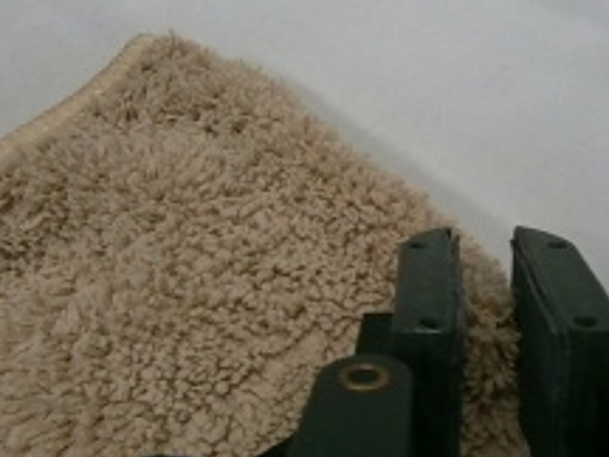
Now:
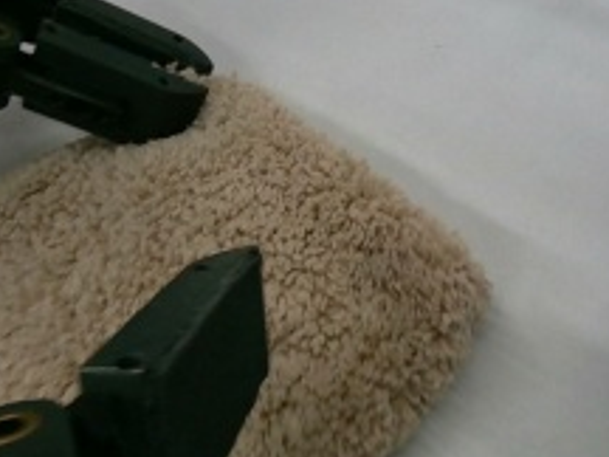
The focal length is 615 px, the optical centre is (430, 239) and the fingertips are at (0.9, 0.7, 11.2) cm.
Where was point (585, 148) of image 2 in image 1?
out of view
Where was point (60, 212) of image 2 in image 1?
[50, 236]
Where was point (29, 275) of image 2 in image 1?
[18, 307]
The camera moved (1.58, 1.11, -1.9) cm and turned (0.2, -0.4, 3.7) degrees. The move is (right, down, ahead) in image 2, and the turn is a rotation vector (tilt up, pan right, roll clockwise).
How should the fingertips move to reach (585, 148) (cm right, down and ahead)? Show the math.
In image 1: out of view, so can't triangulate
Depth: about 15.0 cm
Right of the camera = (x - centre x) * depth / focal length = (585 - 430) * 15.0 / 615 = 3.8 cm
Down from the camera = (y - centre y) * depth / focal length = (148 - 239) * 15.0 / 615 = -2.2 cm
From the fingertips = (right, down, depth) - fingertips = (3.8, -2.2, 15.0) - (0.9, 0.7, 11.2) = (2.9, -2.9, 3.8) cm
Would the fingertips close on that exact spot? no
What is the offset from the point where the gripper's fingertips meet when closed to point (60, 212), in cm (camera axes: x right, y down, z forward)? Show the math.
In image 1: (50, 236)
Lens distortion: small
Without the rotation = (50, 236) rotated by (-0.2, 0.4, -3.7) degrees = (57, 262)
Disparity in y = 262 - 212 = 50 px
Pixels from centre = 262 - 239 = 23 px
Depth = (focal length * move down - pixels from centre * move ahead) / disparity = (615 * 1.11 - 23 * (-1.9)) / 50 = (682.65 - (-43.7)) / 50 = 726.35 / 50 = 14.5 cm
Right of the camera = (x - centre x) * depth / focal length = (60 - 430) * 14.5 / 615 = -8.7 cm
Down from the camera = (y - centre y) * depth / focal length = (212 - 239) * 14.5 / 615 = -0.6 cm
From the fingertips = (right, down, depth) - fingertips = (-8.7, -0.6, 14.5) - (0.9, 0.7, 11.2) = (-9.6, -1.3, 3.3) cm
Would the fingertips close on that exact spot? no
